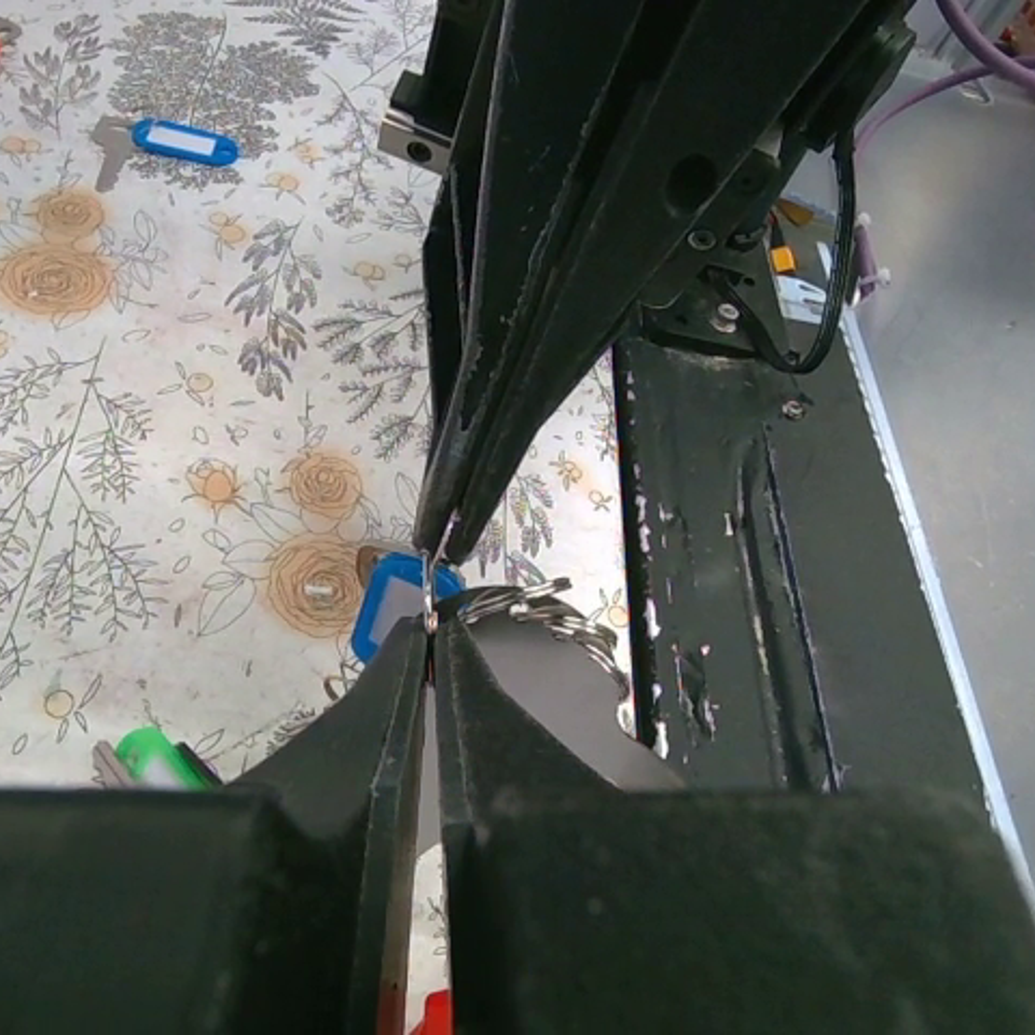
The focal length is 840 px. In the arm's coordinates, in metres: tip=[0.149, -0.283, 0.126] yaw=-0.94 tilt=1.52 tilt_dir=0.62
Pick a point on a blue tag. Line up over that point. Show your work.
Blue tag: at (156, 134)
Where the gripper would land: (351, 827)
Gap right in the image ≈ -0.112 m
Gap up in the image ≈ 0.304 m
Image right, in the arm's axes = (cos(yaw), sin(yaw)) = (cos(-0.94), sin(-0.94)) = (0.590, -0.808)
Image up, in the arm's axes = (-sin(yaw), cos(yaw)) = (0.808, 0.590)
Move = gap right × image right + gap up × image up = -0.112 × (0.590, -0.808) + 0.304 × (0.808, 0.590) = (0.180, 0.270) m
Goal = tip + move = (0.149, -0.283) + (0.180, 0.270) = (0.329, -0.013) m
Distance to move = √(0.180² + 0.270²) = 0.324 m
Lined up before moving (within 0.02 m)? 0.324 ≥ 0.02, so no
